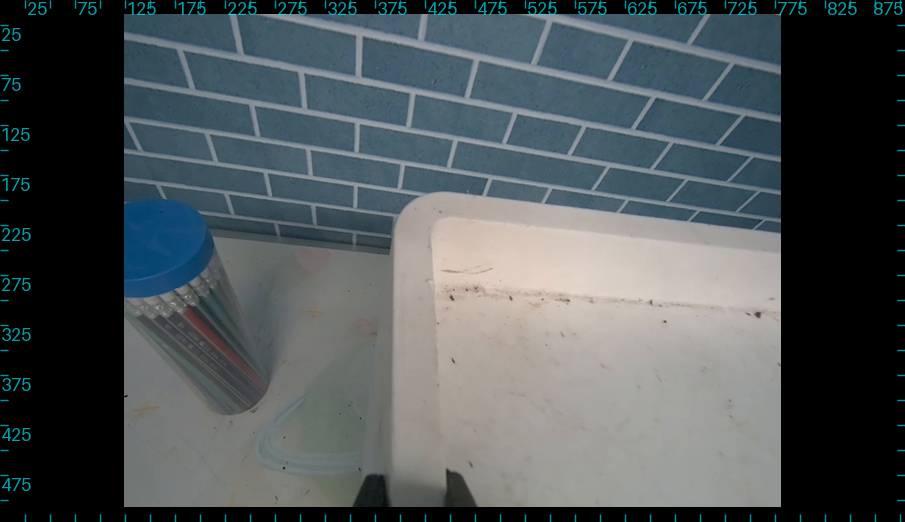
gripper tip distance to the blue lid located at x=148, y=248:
0.200 m
